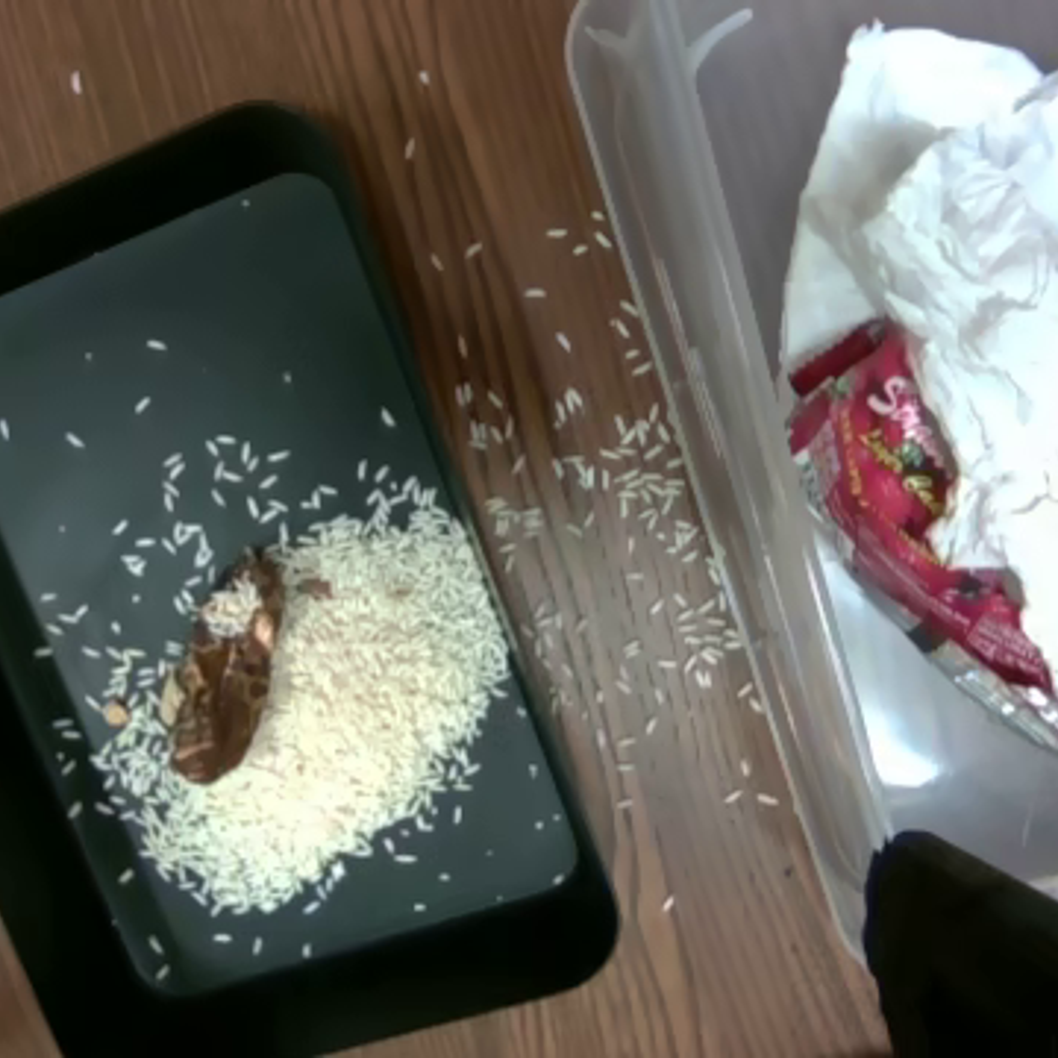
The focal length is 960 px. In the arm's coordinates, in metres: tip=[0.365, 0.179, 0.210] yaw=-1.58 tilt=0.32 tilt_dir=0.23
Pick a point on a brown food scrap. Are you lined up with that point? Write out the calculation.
Brown food scrap: pixel (216, 695)
Going straight down, the gripper lands at: (468, 546)
Error right in the image ≈ -0.076 m
Error up in the image ≈ -0.045 m
Image right, in the arm's axes = (cos(yaw), sin(yaw)) = (cos(-1.58), sin(-1.58)) = (-0.009, -1.000)
Image up, in the arm's axes = (-sin(yaw), cos(yaw)) = (1.000, -0.009)
Move = error right × image right + error up × image up = -0.076 × (-0.009, -1.000) + (-0.045) × (1.000, -0.009) = (-0.044, 0.076) m
Target = tip + move = (0.365, 0.179) + (-0.044, 0.076) = (0.321, 0.255) m
Length of the move = √((-0.044)² + 0.076²) = 0.088 m
Lined up (within 0.02 m)? 0.088 ≥ 0.02, so no
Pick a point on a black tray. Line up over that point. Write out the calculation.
Black tray: pixel (195, 251)
Going straight down, the gripper lands at: (468, 546)
Error right in the image ≈ -0.087 m
Error up in the image ≈ 0.090 m
Image right, in the arm's axes = (cos(yaw), sin(yaw)) = (cos(-1.58), sin(-1.58)) = (-0.009, -1.000)
Image up, in the arm's axes = (-sin(yaw), cos(yaw)) = (1.000, -0.009)
Move = error right × image right + error up × image up = -0.087 × (-0.009, -1.000) + 0.090 × (1.000, -0.009) = (0.091, 0.086) m
Target = tip + move = (0.365, 0.179) + (0.091, 0.086) = (0.456, 0.265) m
Length of the move = √(0.091² + 0.086²) = 0.125 m
Lined up before the move (within 0.02 m)? 0.125 ≥ 0.02, so no
